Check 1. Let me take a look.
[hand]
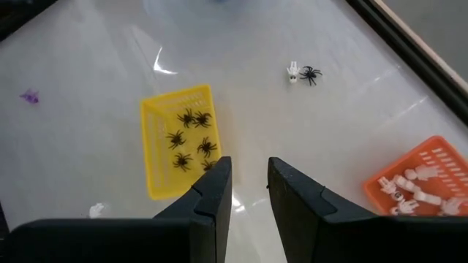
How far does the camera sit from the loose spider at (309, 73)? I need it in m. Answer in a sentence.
The depth of the loose spider at (309, 73) is 0.374 meters.

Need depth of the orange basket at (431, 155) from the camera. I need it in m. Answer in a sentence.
The camera sees the orange basket at (431, 155) at a depth of 0.303 meters.

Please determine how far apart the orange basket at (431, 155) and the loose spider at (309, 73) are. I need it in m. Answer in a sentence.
The straight-line distance between the orange basket at (431, 155) and the loose spider at (309, 73) is 0.195 meters.

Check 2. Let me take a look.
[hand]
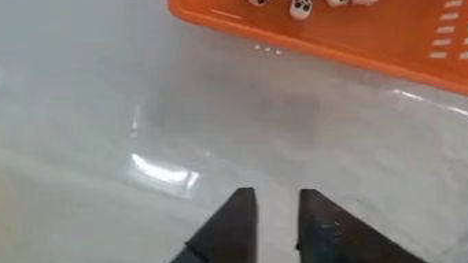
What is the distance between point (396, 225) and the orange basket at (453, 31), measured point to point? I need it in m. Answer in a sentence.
Point (396, 225) and the orange basket at (453, 31) are 0.114 meters apart.

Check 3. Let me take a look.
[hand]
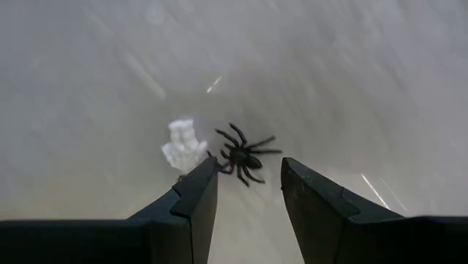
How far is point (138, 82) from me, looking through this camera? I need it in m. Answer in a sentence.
The distance between the lens and point (138, 82) is 0.114 meters.

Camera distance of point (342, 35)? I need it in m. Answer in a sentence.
Point (342, 35) sits 0.098 meters from the camera.

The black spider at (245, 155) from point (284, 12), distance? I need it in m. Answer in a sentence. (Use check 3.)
From the black spider at (245, 155) to point (284, 12) it is 0.065 meters.

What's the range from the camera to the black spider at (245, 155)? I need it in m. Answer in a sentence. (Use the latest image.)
From the lens, the black spider at (245, 155) is about 0.113 meters away.

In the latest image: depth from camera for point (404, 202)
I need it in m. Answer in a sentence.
The depth at point (404, 202) is 0.114 meters.

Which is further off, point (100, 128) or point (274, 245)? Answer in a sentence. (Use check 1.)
From the camera's viewpoint, the farther of point (100, 128) and point (274, 245) is point (100, 128).

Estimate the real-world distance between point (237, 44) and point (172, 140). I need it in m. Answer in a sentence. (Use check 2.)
Point (237, 44) and point (172, 140) sit about 0.065 meters from each other.

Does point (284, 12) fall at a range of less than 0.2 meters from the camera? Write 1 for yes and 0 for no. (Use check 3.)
1

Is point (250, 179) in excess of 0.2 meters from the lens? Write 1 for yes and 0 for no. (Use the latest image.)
0

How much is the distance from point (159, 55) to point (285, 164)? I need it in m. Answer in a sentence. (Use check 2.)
Between point (159, 55) and point (285, 164), the distance is 0.094 meters.

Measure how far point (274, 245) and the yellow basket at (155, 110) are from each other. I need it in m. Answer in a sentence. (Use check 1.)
The distance from point (274, 245) to the yellow basket at (155, 110) is 0.273 meters.

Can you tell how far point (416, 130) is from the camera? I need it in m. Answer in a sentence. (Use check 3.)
Looking through the camera, point (416, 130) is about 0.105 meters away.

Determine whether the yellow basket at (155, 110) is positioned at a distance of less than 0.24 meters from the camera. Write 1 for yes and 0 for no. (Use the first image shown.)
0

